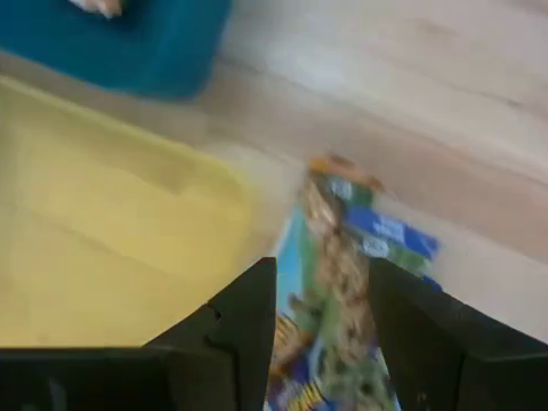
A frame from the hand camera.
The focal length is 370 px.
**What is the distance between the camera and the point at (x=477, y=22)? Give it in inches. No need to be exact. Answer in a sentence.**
The camera sees the point at (x=477, y=22) at a depth of 7 in.

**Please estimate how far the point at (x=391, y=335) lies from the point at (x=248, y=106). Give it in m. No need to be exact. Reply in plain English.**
Straight-line distance, the point at (x=391, y=335) to the point at (x=248, y=106): 0.15 m.

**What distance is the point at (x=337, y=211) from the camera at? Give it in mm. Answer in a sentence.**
Along the camera's viewing axis, the point at (x=337, y=211) is 183 mm out.

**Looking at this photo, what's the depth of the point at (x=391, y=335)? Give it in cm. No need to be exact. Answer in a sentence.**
Looking through the camera, the point at (x=391, y=335) is about 9 cm away.

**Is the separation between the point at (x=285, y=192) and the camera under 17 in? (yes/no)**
yes

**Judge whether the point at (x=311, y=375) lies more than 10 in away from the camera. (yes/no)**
no

